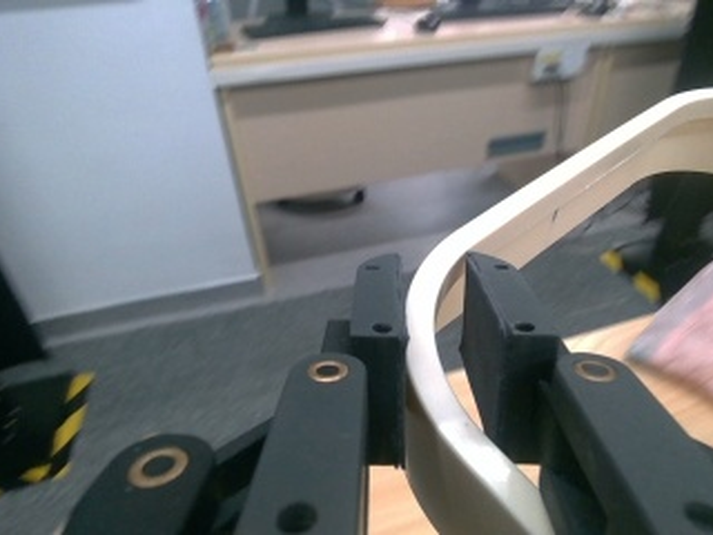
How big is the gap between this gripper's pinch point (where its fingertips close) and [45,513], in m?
1.290

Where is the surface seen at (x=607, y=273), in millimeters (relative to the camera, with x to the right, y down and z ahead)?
(853, 19, 1592)

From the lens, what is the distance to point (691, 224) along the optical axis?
4.956 ft

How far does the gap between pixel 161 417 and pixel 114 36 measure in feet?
3.033

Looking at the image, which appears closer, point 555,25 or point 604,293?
point 555,25

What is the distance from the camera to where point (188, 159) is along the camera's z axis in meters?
1.341

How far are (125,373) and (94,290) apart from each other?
0.930ft

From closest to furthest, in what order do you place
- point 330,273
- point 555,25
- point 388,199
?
point 555,25 → point 330,273 → point 388,199

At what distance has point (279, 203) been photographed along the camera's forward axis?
84.92 inches

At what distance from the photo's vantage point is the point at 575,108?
61.16 inches

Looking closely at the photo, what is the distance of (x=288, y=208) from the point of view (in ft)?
6.938

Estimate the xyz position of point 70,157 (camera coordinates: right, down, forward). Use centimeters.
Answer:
(-72.3, -28.0, 126.0)

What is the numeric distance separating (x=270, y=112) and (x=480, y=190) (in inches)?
44.30

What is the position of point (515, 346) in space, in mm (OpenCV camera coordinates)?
(25, 12, 74)

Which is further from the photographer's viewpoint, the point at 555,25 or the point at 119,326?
the point at 119,326

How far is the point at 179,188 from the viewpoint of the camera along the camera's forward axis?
138.0 cm

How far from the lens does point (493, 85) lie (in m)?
1.445

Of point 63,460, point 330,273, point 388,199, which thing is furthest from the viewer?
point 388,199

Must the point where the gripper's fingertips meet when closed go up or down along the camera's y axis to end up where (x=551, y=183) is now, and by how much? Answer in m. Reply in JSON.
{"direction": "up", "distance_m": 0.034}

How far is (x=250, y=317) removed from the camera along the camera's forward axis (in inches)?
60.92

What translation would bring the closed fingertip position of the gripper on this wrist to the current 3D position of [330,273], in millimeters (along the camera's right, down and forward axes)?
(-104, 12, 1595)

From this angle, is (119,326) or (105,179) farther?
(119,326)

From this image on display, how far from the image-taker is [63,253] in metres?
1.398

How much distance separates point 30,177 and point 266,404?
83.1 centimetres

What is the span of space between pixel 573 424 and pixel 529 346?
0.048 ft

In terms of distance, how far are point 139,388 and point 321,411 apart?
1436mm

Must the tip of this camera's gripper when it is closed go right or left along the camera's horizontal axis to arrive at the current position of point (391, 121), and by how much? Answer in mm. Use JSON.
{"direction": "right", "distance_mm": 89}
